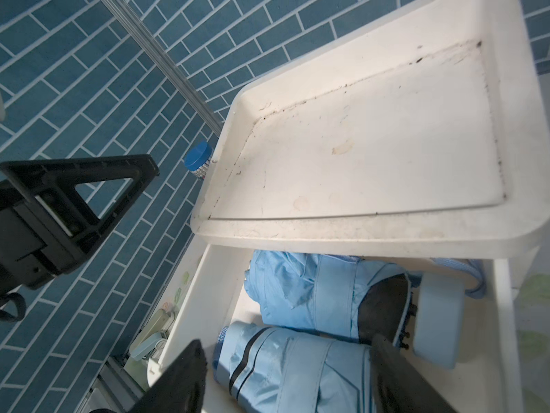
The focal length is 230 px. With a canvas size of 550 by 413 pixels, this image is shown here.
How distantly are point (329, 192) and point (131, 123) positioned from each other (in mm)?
687

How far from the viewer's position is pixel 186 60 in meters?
0.715

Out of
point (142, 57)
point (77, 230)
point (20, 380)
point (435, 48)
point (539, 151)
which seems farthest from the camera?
point (142, 57)

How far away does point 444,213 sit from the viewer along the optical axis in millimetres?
119

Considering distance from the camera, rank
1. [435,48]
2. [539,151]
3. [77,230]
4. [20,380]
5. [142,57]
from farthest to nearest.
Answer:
[142,57] → [20,380] → [435,48] → [77,230] → [539,151]

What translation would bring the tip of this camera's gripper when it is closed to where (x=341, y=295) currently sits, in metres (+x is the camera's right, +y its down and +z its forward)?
(0.047, 0.010, 0.080)

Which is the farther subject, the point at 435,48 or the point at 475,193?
the point at 435,48

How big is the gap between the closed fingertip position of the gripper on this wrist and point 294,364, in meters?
0.090

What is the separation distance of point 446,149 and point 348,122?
92 mm

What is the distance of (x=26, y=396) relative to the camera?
49.9 centimetres

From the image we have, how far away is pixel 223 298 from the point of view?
10.40 inches

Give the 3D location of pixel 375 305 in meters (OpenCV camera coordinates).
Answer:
(0.072, 0.066, 0.160)

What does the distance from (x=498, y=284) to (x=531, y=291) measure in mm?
238

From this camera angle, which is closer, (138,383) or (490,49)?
(490,49)

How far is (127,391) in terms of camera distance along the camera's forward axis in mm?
515

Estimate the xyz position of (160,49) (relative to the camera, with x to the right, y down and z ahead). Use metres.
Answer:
(-0.336, -0.428, 0.703)

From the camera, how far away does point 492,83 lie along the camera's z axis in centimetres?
15.0

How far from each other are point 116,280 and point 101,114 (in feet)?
1.333

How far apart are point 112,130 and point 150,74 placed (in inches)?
7.90

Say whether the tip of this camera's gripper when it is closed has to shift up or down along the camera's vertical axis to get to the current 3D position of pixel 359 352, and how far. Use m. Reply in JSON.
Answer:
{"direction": "down", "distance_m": 0.038}

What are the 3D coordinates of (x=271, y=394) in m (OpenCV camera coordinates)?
(-0.002, 0.127, 0.163)

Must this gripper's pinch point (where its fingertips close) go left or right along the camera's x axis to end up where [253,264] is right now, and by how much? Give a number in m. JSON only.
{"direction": "left", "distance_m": 0.023}

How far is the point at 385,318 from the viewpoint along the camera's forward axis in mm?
155

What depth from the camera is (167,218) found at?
743mm

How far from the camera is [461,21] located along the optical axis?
0.192m

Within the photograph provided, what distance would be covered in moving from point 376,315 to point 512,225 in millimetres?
92
